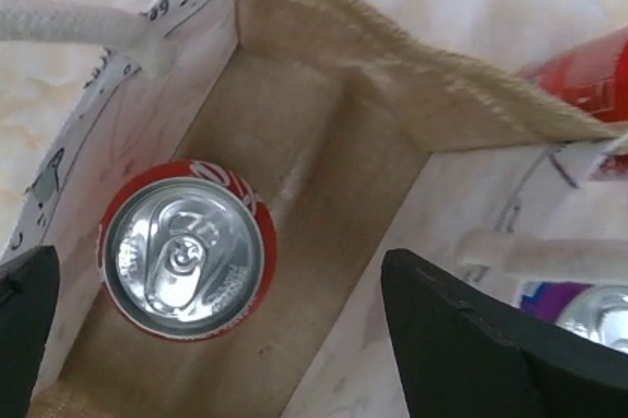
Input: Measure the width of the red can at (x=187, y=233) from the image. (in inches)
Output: 2.4 in
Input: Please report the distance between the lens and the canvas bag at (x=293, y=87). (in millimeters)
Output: 309 mm
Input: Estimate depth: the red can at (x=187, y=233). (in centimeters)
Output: 19.7 cm
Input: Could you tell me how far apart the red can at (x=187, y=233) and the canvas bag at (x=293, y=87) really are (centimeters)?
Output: 13.8 cm
